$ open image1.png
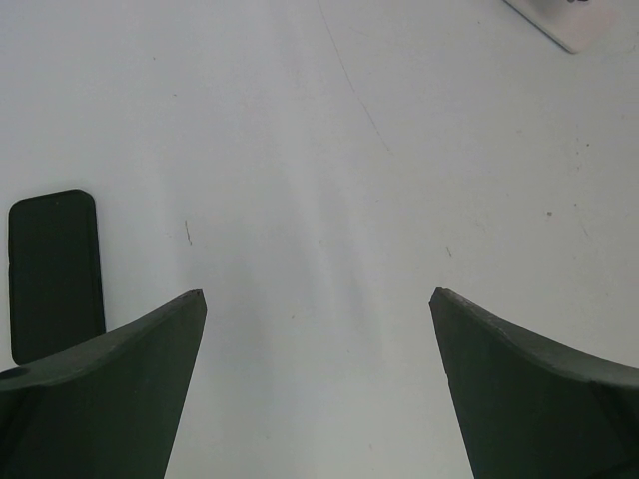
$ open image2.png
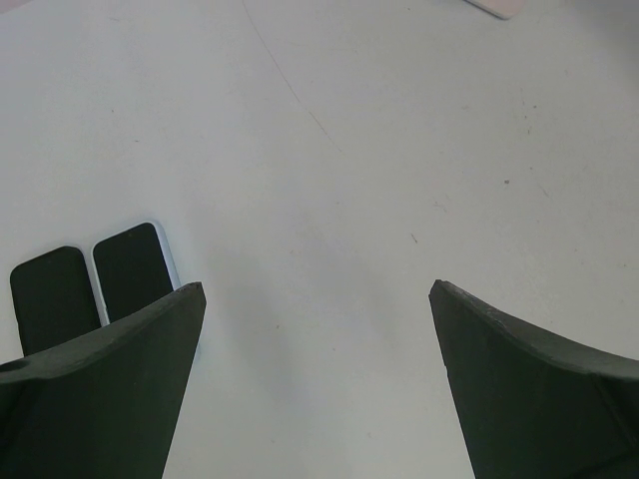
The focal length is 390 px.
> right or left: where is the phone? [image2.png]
left
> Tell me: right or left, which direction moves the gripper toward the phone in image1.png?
left
